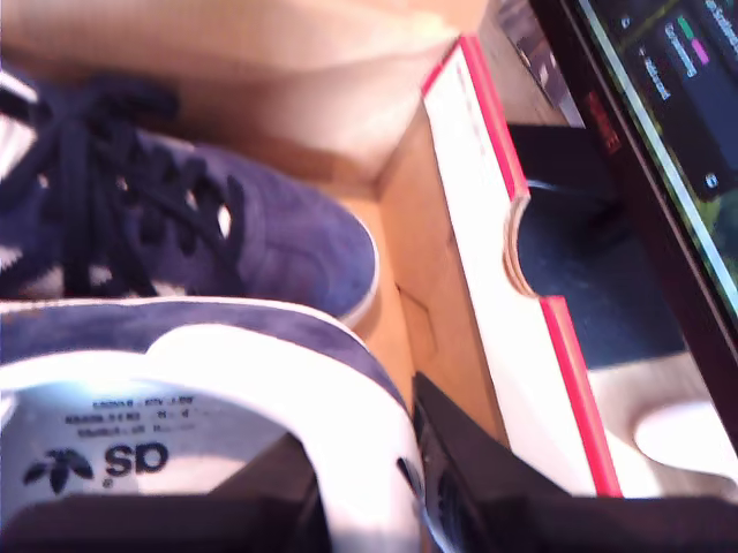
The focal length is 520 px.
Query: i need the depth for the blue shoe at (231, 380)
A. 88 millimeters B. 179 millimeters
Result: A. 88 millimeters
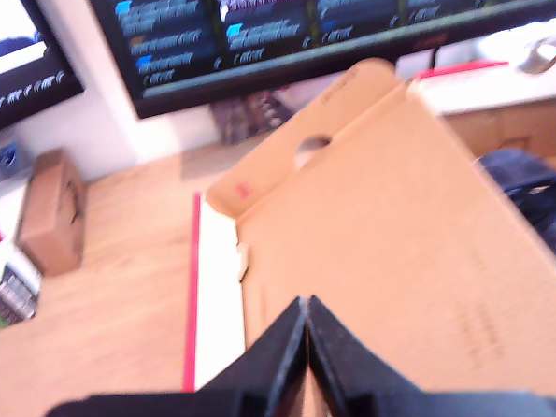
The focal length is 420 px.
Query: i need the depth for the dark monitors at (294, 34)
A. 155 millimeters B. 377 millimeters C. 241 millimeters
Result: B. 377 millimeters
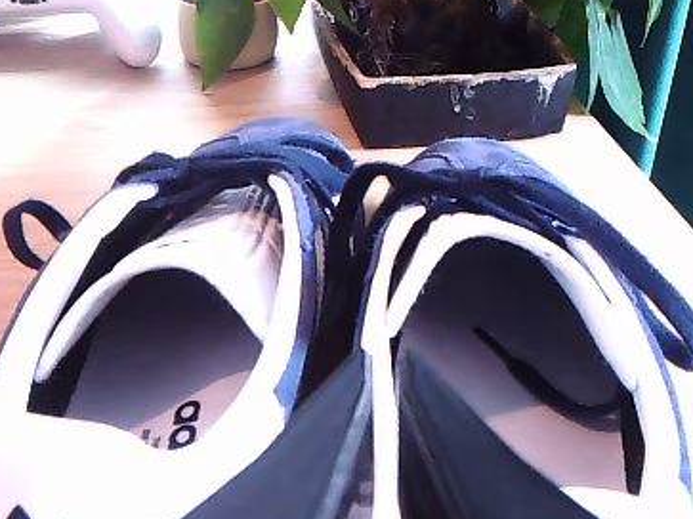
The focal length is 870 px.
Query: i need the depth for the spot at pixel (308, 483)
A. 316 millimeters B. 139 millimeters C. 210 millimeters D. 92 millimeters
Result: D. 92 millimeters
